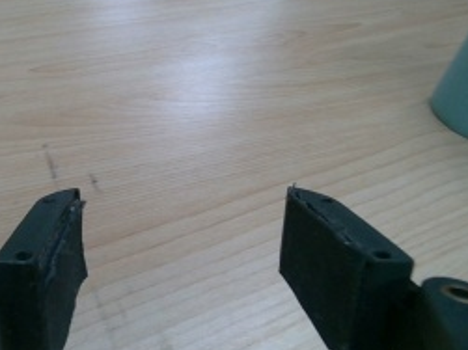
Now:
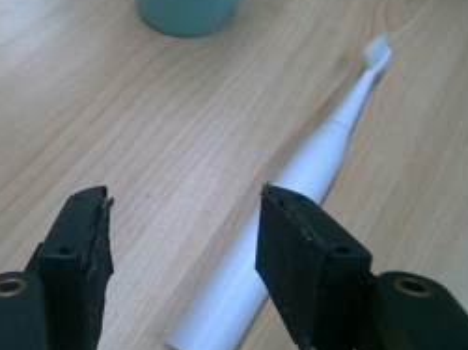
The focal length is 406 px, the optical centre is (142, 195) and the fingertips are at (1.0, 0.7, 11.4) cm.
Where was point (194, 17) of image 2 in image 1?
out of view
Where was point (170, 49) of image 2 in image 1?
[458, 144]
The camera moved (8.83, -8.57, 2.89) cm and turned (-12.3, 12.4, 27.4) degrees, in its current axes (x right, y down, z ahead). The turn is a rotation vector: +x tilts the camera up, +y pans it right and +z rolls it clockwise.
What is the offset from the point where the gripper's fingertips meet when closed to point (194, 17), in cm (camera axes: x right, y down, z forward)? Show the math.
Match in image 1: out of view, so can't triangulate
Estimated depth ≈ 26.4 cm
Right of the camera ≈ 3.5 cm
Down from the camera ≈ -11.7 cm
Offset = (right, down, depth) - fingertips = (3.5, -11.7, 26.4) - (1.0, 0.7, 11.4) = (2.5, -12.4, 15.0) cm
Between the fingers? no
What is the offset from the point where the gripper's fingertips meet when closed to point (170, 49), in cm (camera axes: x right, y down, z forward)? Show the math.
Match in image 1: (458, 144)
Lens distortion: small
With the camera's turn undone = (458, 144) rotated by (12.3, -12.4, -27.4) degrees = (284, -51)
Parallax in x = 284 - 170 = 114 px
Pixels from centre = 284 - 142 = 142 px
Depth = (focal length × move right - pixels from centre × move ahead) / parallax = (406 × 8.83 - 142 × 2.89) / 114 = (3584.98 - 410.38) / 114 = 3174.6 / 114 = 27.8 cm
Right of the camera = (x - centre x) × depth / focal length = (170 - 142) × 27.8 / 406 = 1.9 cm
Down from the camera = (y - centre y) × depth / focal length = (49 - 195) × 27.8 / 406 = -10.0 cm
Offset = (right, down, depth) - fingertips = (1.9, -10.0, 27.8) - (1.0, 0.7, 11.4) = (0.9, -10.7, 16.4) cm
Between the fingers? no
